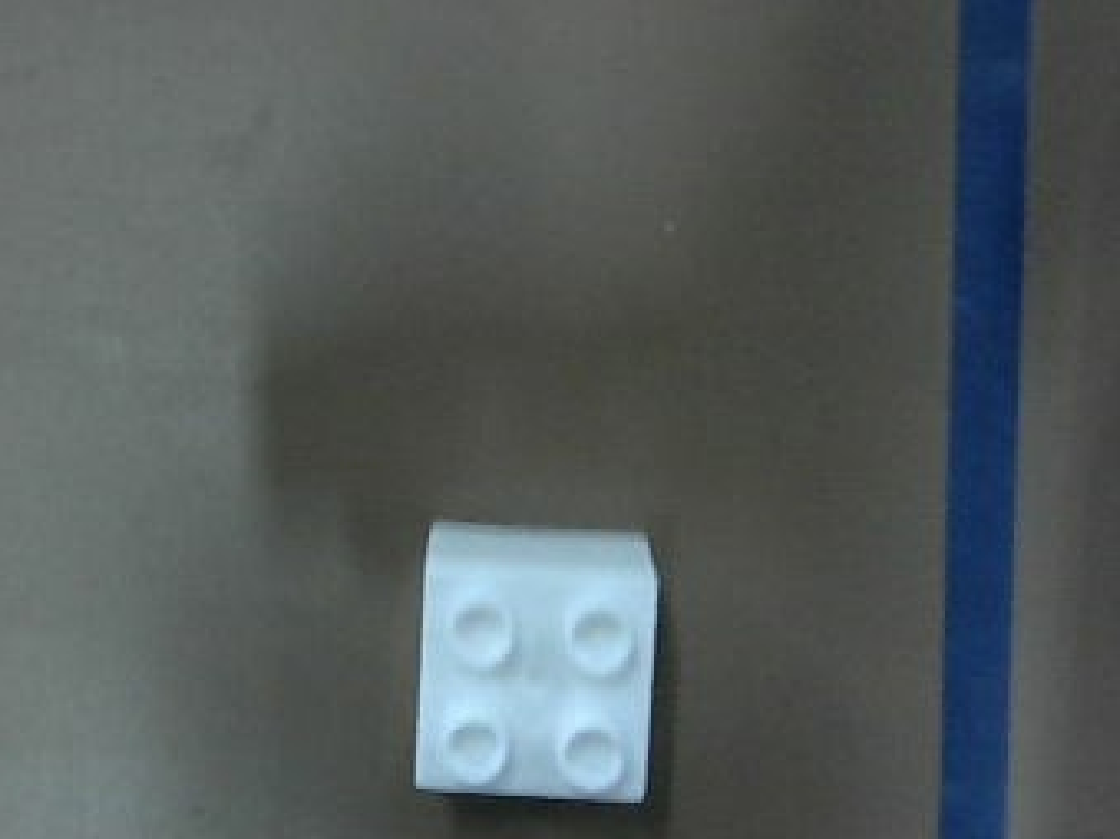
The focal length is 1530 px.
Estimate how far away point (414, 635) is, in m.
0.229
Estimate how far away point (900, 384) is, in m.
0.221
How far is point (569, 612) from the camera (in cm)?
21.2
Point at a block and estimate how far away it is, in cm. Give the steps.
Position in the image: (533, 616)
Edge pixels: (529, 797), (544, 530)
Size in the image = sqrt((544 - 529)^2 + (797 - 530)^2) = 267 px
Actual size ≈ 3.7 cm
Distance from the camera = focal length * actual size / size in the image = 1530 * 3.7 / 267 = 21.2 cm
